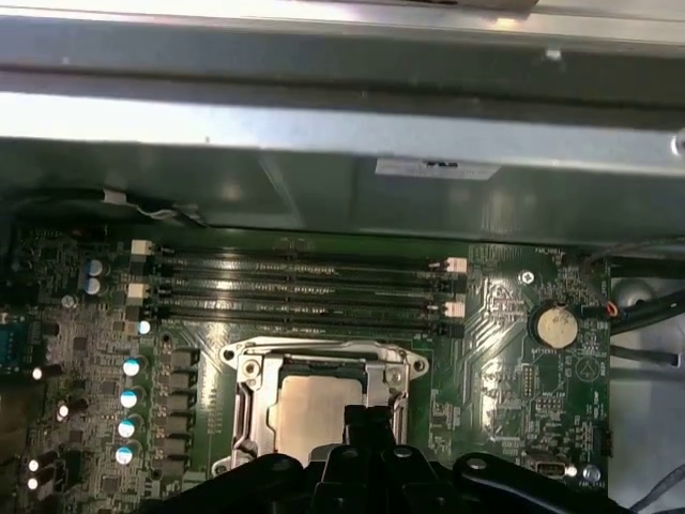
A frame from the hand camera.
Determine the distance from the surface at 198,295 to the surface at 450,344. 127 mm
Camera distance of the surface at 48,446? 206 mm
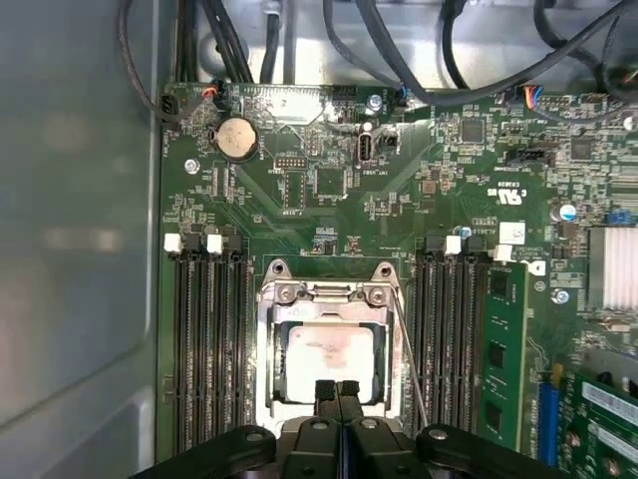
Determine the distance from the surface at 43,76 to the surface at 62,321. 79 mm
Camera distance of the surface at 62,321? 133 mm
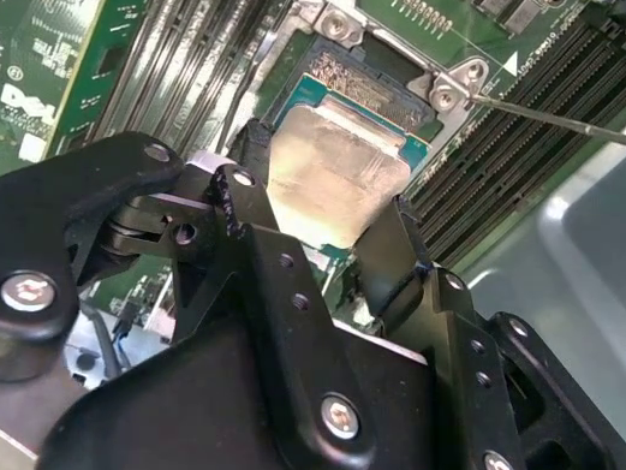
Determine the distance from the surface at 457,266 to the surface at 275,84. 116 mm
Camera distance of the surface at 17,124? 174 mm
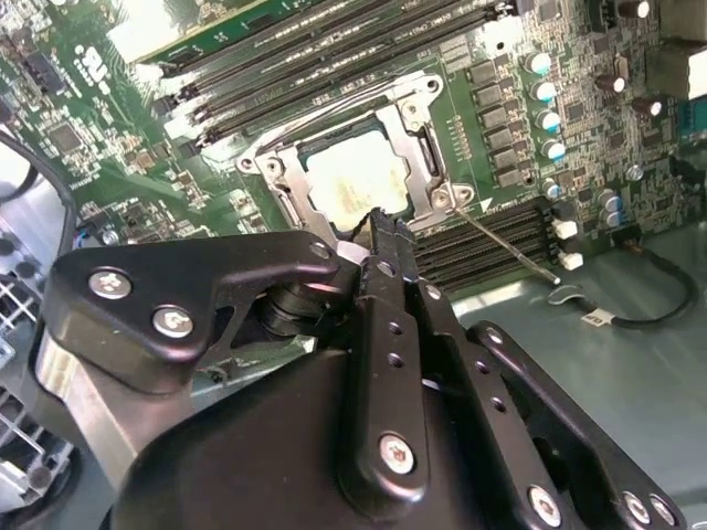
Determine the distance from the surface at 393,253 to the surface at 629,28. 149 mm
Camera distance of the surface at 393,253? 137 mm
